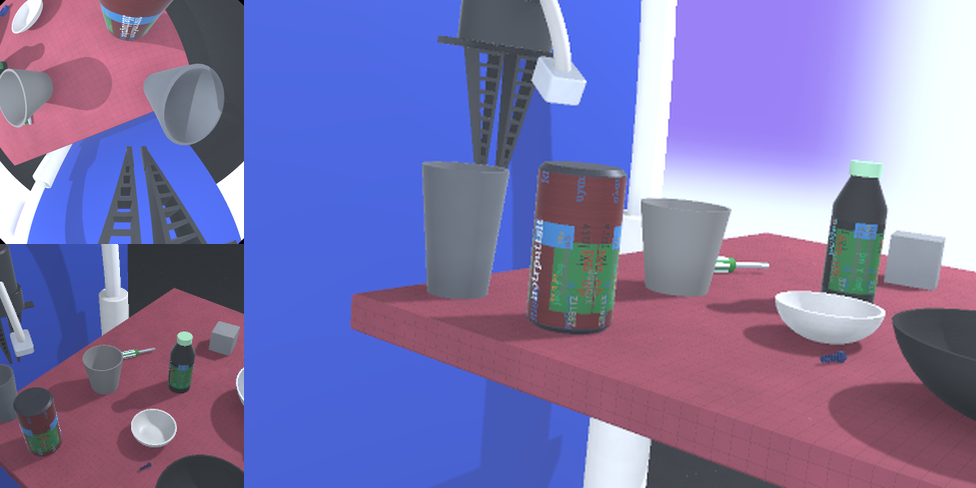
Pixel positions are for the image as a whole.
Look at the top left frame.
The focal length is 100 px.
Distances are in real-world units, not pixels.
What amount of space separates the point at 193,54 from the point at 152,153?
1044 mm

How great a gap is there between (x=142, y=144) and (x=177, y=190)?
0.792 feet

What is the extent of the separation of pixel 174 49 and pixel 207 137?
1608 millimetres

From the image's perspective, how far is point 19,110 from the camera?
0.12 metres

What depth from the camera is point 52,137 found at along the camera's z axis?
8.05 inches

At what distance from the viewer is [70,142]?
0.21 meters

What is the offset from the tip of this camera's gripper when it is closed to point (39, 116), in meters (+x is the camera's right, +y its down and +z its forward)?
(-0.197, -0.044, 0.063)

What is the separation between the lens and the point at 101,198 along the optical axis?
0.893ft

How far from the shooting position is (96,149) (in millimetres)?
537

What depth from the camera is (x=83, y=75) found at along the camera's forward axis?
15.1cm

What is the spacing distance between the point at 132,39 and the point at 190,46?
105.6cm

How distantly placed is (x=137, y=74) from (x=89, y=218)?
0.40 meters

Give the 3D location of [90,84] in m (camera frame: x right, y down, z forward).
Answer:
(-0.052, -0.061, 0.158)

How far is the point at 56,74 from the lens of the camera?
5.74 inches

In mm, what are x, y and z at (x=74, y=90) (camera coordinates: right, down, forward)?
(-81, -55, 161)

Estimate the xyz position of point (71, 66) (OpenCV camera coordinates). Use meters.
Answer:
(-0.083, -0.091, 0.143)

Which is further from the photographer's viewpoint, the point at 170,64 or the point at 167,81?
the point at 170,64

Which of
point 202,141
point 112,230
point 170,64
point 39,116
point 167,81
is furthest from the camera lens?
point 202,141

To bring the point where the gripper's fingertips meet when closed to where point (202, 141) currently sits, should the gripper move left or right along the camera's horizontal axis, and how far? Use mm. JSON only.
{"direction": "right", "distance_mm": 1168}

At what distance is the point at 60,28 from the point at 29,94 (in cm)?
13.0

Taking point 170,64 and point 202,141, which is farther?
point 202,141

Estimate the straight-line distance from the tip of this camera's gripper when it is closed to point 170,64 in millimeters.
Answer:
146

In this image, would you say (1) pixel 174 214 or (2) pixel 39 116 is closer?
(1) pixel 174 214

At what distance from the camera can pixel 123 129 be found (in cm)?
59.6

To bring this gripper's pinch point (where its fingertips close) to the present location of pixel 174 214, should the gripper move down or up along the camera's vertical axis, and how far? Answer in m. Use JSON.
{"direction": "down", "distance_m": 0.034}

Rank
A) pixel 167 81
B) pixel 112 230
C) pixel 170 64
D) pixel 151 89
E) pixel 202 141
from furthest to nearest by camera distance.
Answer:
pixel 202 141 → pixel 170 64 → pixel 151 89 → pixel 167 81 → pixel 112 230

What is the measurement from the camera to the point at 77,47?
0.13m
